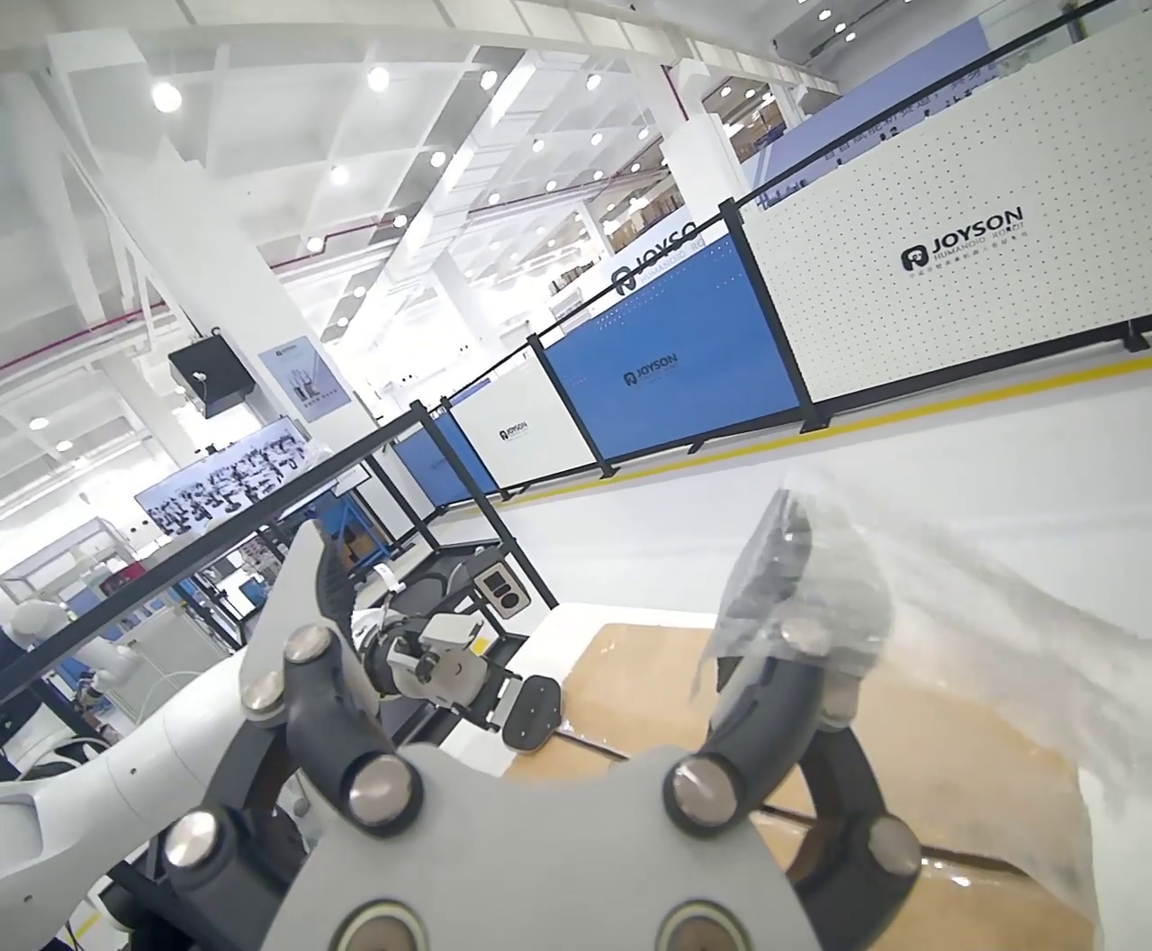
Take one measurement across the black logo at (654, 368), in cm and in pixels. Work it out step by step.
Actual size ≈ 32.1 cm
Endpoints: (624, 381), (677, 359)
Size in pixels = √((677 − 624)² + (381 − 359)²) = 57 px
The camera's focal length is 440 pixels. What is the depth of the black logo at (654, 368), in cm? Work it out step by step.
Depth = focal length × actual size / size in pixels = 440 × 32.1 / 57 = 247.8 cm
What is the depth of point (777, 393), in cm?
203.9
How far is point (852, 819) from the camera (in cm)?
6.6
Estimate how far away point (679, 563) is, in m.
1.73
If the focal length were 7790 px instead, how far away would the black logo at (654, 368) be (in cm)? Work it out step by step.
Depth = focal length × actual size / size in pixels = 7790 × 32.1 / 57 = 4387.0 cm
